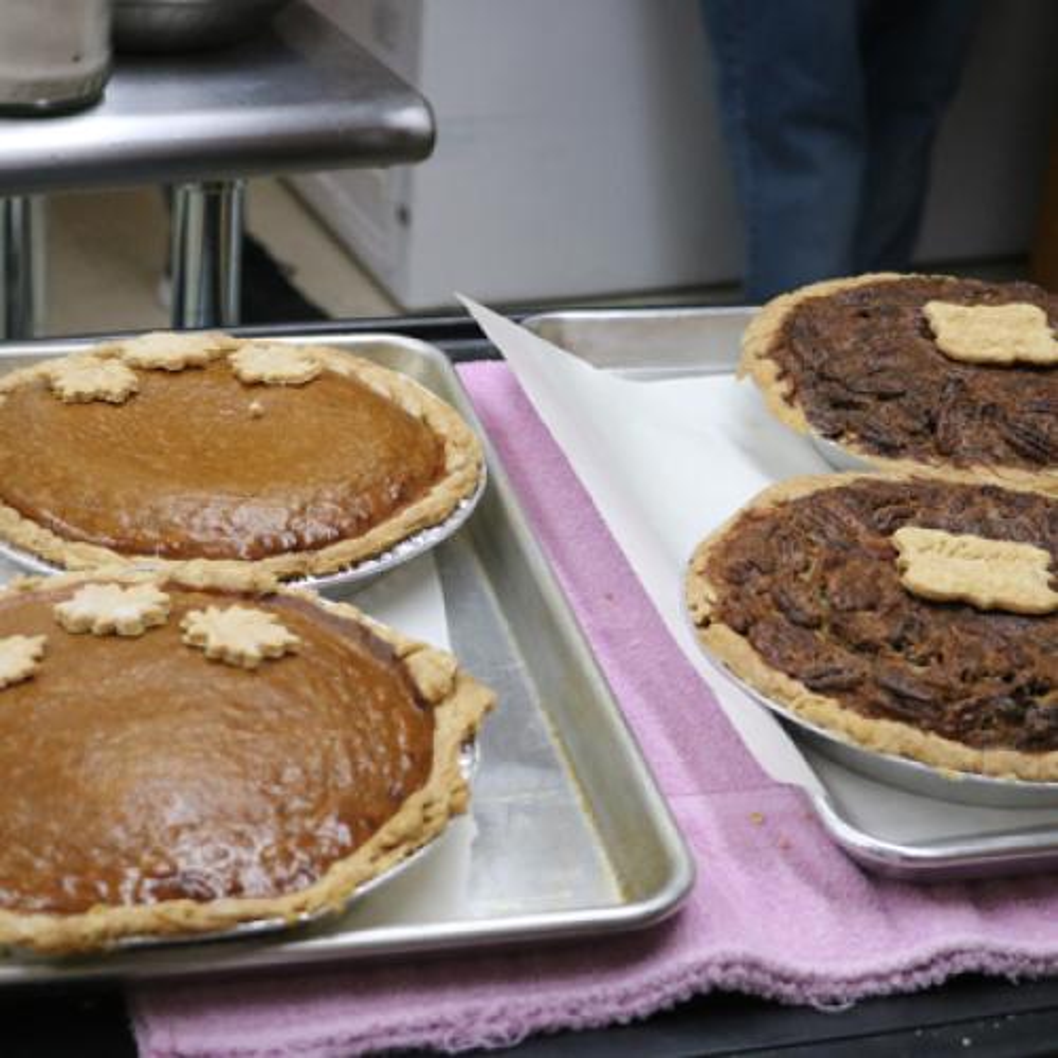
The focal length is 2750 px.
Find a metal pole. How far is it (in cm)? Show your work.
Location: (208, 252)
Opposite edges: (204, 326), (212, 180)
Span in pixels = sqrt((212 - 204)^2 + (326 - 180)^2) = 146 px
Real span: about 10.2 cm
Depth = focal length * real span / span in pixels = 2750 * 10.2 / 146 = 192.1 cm
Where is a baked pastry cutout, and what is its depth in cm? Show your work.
Location: (172, 350)
Opposite edges: (117, 352), (238, 343)
Span in pixels = sqrt((238 - 117)^2 + (352 - 343)^2) = 121 px
Real span: about 6.5 cm
Depth = focal length * real span / span in pixels = 2750 * 6.5 / 121 = 147.7 cm
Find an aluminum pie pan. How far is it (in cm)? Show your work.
Location: (274, 925)
Opposite edges: (20, 959), (477, 769)
Span in pixels = sqrt((477 - 20)^2 + (959 - 769)^2) = 495 px
Real span: about 21.0 cm
Depth = focal length * real span / span in pixels = 2750 * 21.0 / 495 = 116.7 cm
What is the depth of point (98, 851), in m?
1.142
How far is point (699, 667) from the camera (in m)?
1.314
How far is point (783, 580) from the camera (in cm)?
135.8
